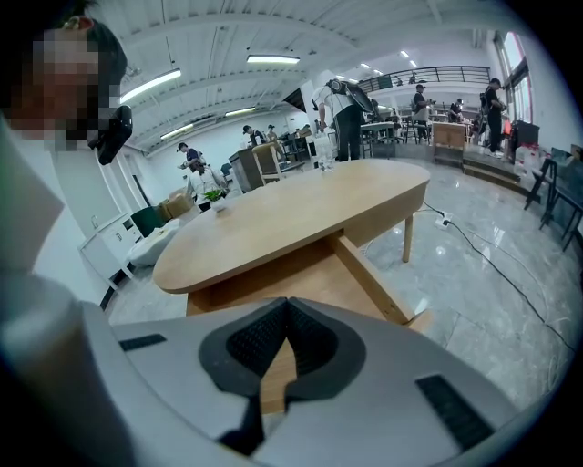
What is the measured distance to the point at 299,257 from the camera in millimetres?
335

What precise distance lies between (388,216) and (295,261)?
0.262m

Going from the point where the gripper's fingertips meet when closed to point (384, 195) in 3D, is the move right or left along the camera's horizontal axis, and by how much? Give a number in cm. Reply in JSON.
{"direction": "right", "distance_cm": 22.7}

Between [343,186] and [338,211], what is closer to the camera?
[338,211]

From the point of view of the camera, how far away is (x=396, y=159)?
7.716 ft

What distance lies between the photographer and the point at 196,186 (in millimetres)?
1699

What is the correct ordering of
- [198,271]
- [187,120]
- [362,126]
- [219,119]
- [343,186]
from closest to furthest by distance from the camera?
[198,271] < [343,186] < [362,126] < [187,120] < [219,119]

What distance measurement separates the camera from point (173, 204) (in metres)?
3.074

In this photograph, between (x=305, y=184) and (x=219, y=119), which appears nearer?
(x=305, y=184)

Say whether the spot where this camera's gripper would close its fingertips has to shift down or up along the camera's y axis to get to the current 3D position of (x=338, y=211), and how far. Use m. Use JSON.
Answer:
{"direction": "up", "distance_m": 0.090}

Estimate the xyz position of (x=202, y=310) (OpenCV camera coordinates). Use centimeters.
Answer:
(-20.3, 18.8, 25.9)

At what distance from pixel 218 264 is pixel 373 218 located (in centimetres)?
33.0

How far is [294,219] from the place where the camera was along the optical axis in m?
0.291

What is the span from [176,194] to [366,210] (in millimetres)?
4692

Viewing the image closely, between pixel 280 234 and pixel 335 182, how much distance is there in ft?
0.951

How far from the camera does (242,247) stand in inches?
9.97

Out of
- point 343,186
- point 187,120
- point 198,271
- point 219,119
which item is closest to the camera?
point 198,271

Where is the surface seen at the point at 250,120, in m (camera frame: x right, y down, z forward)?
(-1.469, -3.961, 4.160)

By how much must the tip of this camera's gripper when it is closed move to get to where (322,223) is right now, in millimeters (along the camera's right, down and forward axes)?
(66, -63, 145)

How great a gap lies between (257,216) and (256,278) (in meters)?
0.158

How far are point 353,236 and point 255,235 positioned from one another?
0.707 ft

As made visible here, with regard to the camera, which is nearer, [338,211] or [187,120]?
[338,211]

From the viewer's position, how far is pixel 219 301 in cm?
28.3

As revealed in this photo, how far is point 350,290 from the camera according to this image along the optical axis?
0.775 ft

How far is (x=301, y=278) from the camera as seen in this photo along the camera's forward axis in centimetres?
28.8

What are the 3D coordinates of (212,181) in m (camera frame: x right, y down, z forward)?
(-1.123, -0.685, 1.784)

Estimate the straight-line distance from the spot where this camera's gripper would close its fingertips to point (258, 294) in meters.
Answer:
0.208
